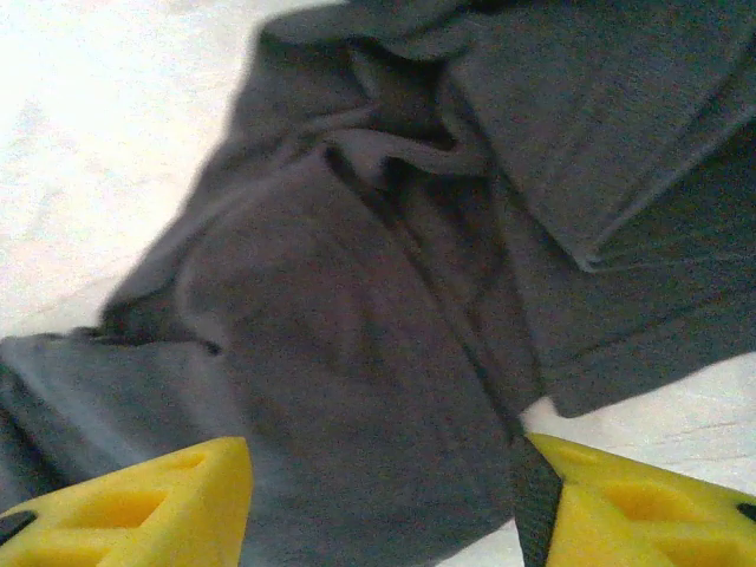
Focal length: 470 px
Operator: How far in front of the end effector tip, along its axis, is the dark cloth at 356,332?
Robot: 9.5cm.
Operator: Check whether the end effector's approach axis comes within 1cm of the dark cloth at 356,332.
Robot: No.
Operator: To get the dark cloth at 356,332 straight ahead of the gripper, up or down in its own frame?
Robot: Down.
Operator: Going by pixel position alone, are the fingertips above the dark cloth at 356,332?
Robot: No.
